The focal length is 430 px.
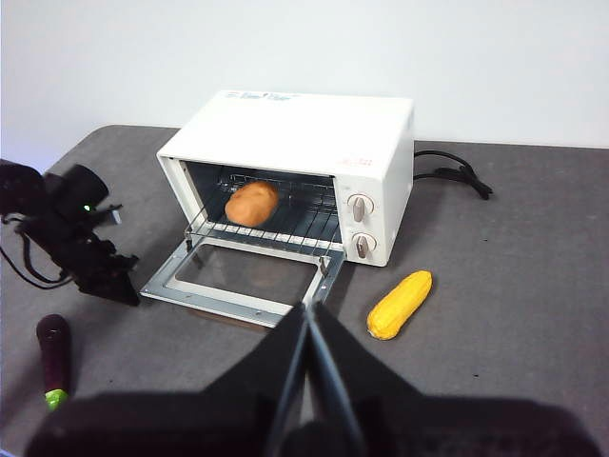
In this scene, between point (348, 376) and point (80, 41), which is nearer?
point (348, 376)

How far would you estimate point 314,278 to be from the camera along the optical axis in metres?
0.678

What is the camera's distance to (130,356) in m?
0.646

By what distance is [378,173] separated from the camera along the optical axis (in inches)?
21.75

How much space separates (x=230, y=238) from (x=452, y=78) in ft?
1.710

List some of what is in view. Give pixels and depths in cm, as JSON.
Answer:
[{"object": "dark purple eggplant", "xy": [52, 352], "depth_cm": 62.6}, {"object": "cream-white oven", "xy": [295, 119], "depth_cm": 68.0}, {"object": "brownish-orange potato", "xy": [251, 203], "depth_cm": 66.5}, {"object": "bumpy yellow fruit", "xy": [400, 305], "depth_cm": 60.0}]

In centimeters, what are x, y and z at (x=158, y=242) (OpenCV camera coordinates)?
(-29.3, 2.9, 81.8)

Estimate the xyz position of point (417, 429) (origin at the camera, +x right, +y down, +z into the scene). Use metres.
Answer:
(0.013, 0.025, 0.053)

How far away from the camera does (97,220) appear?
628mm

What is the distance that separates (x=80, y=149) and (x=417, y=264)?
913 mm

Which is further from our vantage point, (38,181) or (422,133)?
(422,133)

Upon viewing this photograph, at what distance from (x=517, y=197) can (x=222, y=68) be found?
67.5cm

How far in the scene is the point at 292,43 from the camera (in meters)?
0.878

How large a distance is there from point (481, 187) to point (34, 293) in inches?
32.22

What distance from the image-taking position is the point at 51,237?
0.579 metres

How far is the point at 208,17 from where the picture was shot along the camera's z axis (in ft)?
2.933

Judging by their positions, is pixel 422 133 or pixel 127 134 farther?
pixel 127 134

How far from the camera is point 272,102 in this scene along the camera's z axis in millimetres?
730
